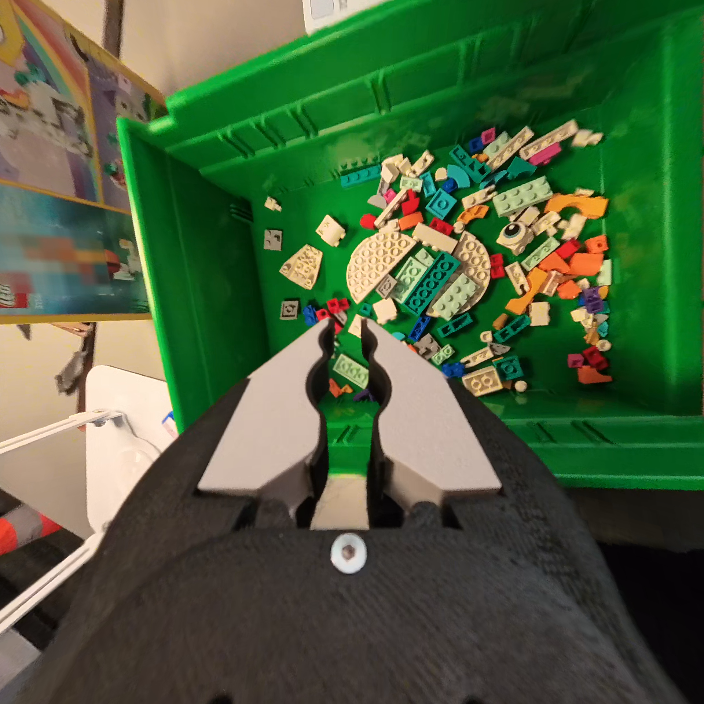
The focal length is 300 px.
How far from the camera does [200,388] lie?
0.658ft

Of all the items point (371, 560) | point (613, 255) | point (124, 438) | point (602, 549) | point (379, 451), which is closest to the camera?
point (371, 560)

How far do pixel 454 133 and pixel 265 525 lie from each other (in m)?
0.24

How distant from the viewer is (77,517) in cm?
38.7

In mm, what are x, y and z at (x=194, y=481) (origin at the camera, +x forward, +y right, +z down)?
(65, -35, 29)

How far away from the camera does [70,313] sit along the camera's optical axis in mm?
215

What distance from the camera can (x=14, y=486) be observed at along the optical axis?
416 mm

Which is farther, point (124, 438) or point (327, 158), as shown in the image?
point (124, 438)

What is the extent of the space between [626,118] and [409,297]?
0.511 feet

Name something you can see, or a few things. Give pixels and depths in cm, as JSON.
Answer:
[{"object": "green plastic bin", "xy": [213, 244], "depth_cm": 22.1}]

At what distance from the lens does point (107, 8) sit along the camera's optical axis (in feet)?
0.89

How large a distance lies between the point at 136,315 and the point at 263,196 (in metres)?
0.15

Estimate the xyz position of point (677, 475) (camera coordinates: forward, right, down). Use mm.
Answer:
(121, 133, 50)

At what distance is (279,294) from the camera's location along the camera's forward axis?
263 millimetres

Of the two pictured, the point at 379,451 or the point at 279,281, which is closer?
the point at 379,451

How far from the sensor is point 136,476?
1.100ft

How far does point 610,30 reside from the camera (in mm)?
140

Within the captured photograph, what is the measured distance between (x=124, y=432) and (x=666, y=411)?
1.536 feet
